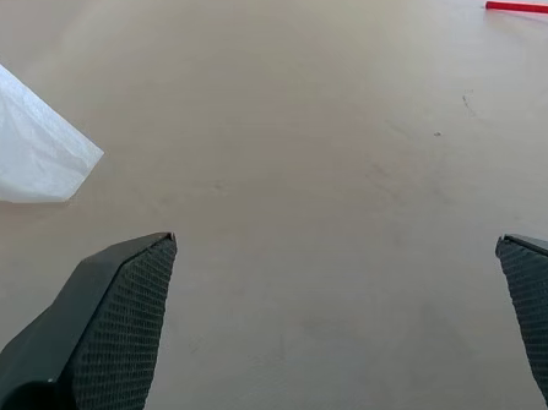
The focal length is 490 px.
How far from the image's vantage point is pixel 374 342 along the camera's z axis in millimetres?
113

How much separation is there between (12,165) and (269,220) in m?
0.074

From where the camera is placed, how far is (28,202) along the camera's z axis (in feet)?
0.474

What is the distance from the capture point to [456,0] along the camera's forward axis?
0.237m

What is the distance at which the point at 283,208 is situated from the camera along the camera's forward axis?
146mm

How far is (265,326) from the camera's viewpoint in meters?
0.117

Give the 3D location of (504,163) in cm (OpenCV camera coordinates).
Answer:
(7.5, -1.4, 15.6)

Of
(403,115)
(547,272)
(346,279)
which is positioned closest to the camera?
(547,272)

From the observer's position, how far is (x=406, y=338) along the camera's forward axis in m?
0.112

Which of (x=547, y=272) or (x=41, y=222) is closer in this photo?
(x=547, y=272)

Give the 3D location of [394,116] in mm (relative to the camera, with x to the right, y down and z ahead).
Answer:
(43, -32, 175)

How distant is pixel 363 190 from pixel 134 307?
89 millimetres

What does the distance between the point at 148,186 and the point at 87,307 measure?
92mm

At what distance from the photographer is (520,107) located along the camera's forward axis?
6.95 inches

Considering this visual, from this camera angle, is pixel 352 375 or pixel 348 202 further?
pixel 348 202

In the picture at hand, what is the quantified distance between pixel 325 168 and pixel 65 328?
10.9 centimetres

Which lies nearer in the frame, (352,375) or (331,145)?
(352,375)

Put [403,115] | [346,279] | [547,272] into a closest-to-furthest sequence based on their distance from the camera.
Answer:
[547,272], [346,279], [403,115]

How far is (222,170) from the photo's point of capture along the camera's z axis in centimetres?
15.9

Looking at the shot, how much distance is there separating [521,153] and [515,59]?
62 mm

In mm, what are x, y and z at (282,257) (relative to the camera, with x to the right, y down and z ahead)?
(2, 14, 133)

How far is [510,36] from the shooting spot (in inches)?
8.31
